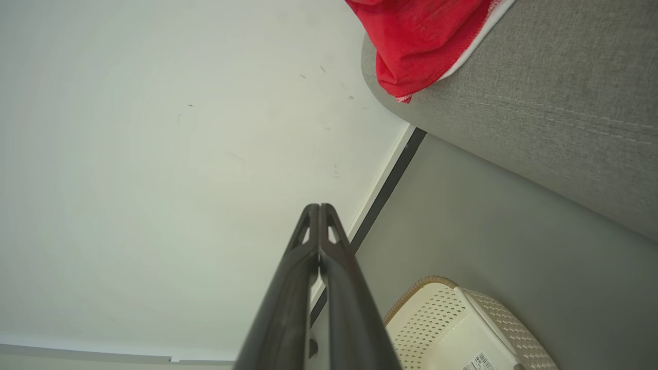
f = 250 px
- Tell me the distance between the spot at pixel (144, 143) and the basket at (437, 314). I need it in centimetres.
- 73.3 centimetres
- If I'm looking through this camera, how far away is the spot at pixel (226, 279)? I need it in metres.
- 0.809 metres
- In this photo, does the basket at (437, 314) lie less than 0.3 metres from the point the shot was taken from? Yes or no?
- no
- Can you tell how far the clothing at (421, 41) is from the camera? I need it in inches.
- 8.0 inches
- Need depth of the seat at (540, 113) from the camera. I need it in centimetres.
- 15.8 centimetres
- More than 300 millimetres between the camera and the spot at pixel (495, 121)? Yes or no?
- no
